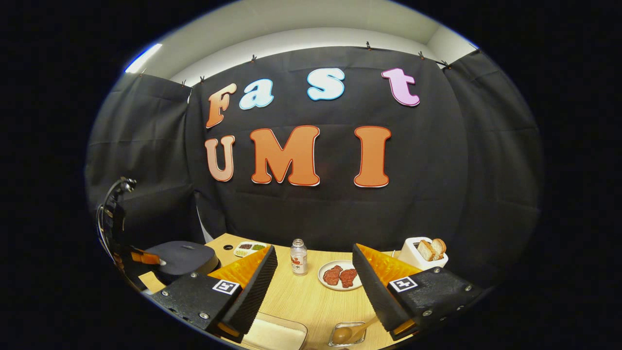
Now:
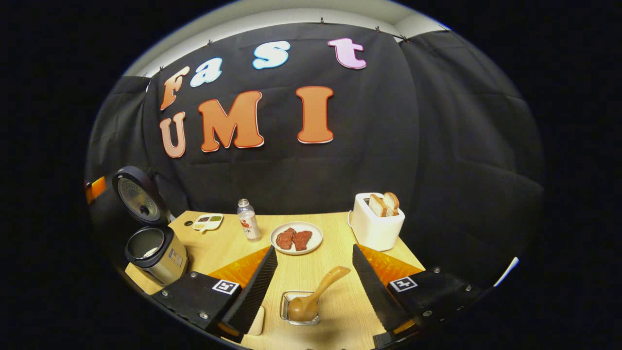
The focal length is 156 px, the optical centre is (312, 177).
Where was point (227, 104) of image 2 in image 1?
[282, 137]
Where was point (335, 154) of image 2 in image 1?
[389, 199]
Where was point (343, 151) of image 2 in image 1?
[396, 196]
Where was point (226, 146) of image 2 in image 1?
[279, 180]
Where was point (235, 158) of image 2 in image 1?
[287, 194]
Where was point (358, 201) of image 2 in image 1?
[407, 244]
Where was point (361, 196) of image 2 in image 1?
[411, 240]
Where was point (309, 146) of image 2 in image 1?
[365, 189]
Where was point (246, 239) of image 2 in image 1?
[292, 272]
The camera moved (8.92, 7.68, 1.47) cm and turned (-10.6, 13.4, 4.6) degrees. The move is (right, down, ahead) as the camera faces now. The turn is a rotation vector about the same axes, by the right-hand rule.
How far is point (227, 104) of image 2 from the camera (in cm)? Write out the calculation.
Match in image 1: (282, 137)
Lens distortion: too large to triangulate
Estimated depth ≈ 59.3 cm
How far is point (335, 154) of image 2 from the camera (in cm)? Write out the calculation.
Match in image 1: (389, 199)
Lens distortion: too large to triangulate
Estimated depth ≈ 70.1 cm
